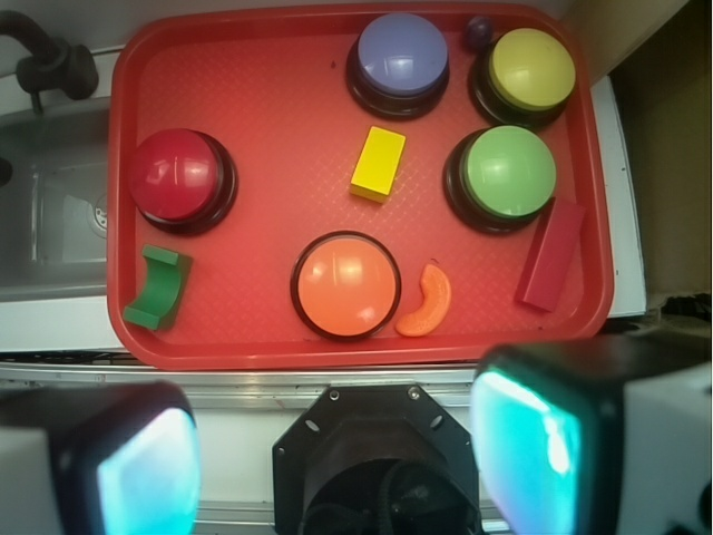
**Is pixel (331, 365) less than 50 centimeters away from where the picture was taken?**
Yes

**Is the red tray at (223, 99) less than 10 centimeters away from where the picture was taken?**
No

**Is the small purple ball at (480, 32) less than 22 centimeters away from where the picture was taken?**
No

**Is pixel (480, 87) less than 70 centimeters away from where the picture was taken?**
Yes

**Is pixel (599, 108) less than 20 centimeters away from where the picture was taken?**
No

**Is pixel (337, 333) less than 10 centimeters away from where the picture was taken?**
No

